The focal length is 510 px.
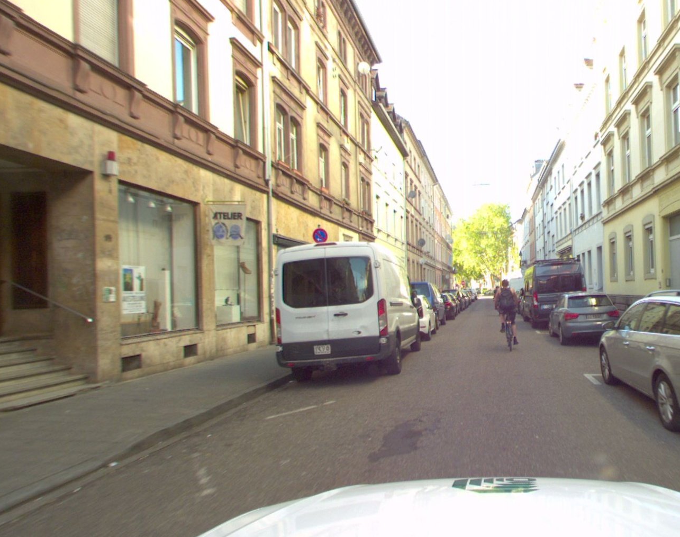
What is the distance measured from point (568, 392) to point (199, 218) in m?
8.86

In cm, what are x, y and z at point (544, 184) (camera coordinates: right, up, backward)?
(1957, 804, -4636)

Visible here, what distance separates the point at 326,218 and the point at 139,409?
1363 cm

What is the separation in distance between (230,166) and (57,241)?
16.2 ft

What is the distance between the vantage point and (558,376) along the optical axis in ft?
26.7

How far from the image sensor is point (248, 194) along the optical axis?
48.2 ft

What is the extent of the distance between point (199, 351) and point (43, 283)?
3.12 metres

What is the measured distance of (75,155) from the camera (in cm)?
940

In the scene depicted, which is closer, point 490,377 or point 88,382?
point 490,377

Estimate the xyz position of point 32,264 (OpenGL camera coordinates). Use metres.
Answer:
(-4.76, 0.05, -10.24)

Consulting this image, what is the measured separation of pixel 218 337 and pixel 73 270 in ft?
12.9

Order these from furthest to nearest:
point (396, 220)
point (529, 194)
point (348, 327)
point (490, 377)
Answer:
point (529, 194) → point (396, 220) → point (348, 327) → point (490, 377)

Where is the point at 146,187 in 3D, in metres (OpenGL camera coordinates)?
(-3.31, 1.46, -10.93)

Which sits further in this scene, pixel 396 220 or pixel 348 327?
pixel 396 220

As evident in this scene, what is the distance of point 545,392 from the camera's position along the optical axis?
6960 millimetres

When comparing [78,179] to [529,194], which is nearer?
[78,179]

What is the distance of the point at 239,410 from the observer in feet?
27.2

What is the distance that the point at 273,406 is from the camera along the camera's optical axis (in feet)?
27.3

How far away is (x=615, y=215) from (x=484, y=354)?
41.0 ft

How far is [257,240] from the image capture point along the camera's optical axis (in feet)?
50.5

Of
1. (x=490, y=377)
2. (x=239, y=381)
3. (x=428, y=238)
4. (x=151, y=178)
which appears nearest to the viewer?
(x=490, y=377)

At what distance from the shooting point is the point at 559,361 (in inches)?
391

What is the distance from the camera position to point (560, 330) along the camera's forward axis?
1324cm
